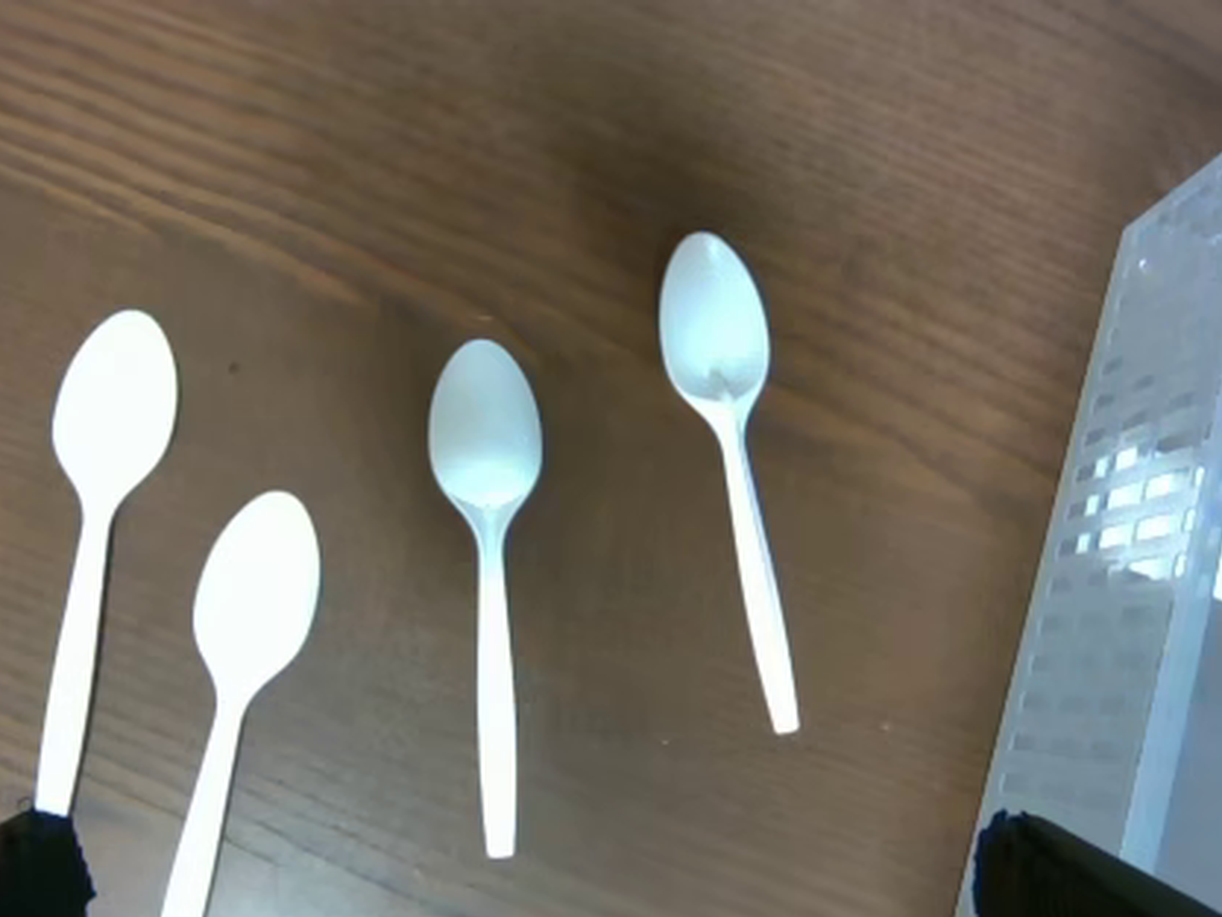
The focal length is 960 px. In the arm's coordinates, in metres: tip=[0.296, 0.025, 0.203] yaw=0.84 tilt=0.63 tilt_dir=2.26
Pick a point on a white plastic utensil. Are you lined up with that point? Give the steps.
White plastic utensil: at (710, 320)
Where the gripper would land if lowered vertically: (442, 743)
Error right in the picture ≈ 0.086 m
Error up in the picture ≈ 0.140 m
Picture right, in the arm's axes = (cos(yaw), sin(yaw)) = (cos(0.84), sin(0.84)) = (0.667, 0.745)
Picture up, in the arm's axes = (-sin(yaw), cos(yaw)) = (-0.745, 0.667)
Move = error right · picture right + error up · picture up = 0.086 · (0.667, 0.745) + 0.140 · (-0.745, 0.667) = (-0.047, 0.157) m
New position = tip + move = (0.296, 0.025) + (-0.047, 0.157) = (0.249, 0.182) m
Length of the move = √((-0.047)² + 0.157²) = 0.164 m
Lined up (within 0.02 m)? 0.164 ≥ 0.02, so no
